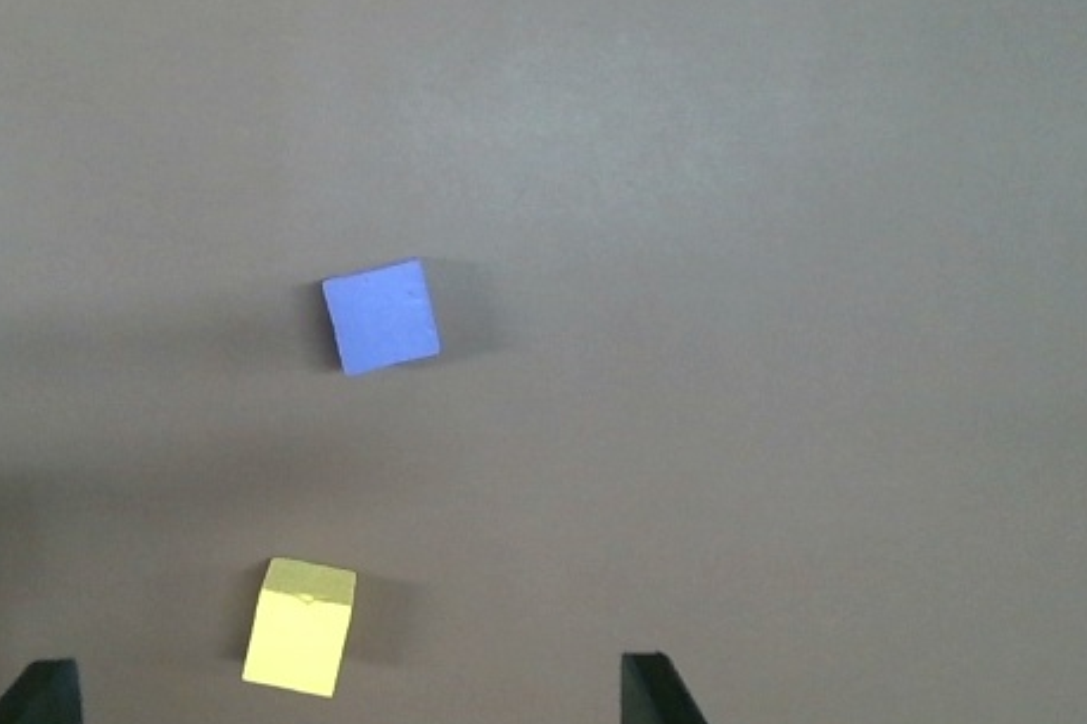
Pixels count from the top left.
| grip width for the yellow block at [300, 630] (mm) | 56 |
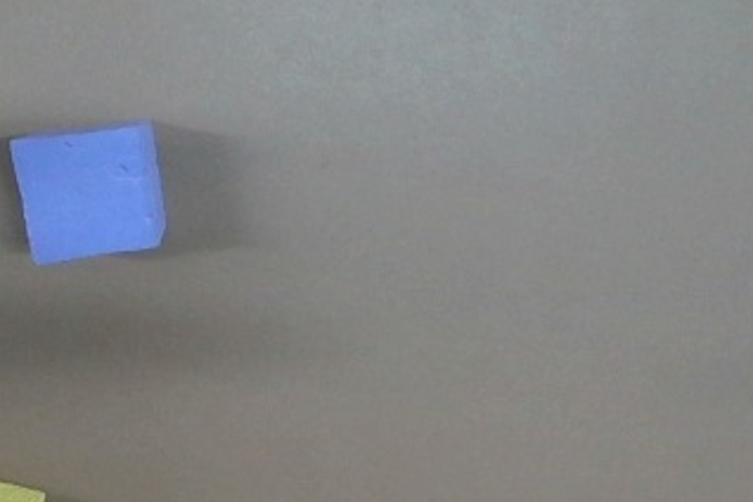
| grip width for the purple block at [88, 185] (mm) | 63 |
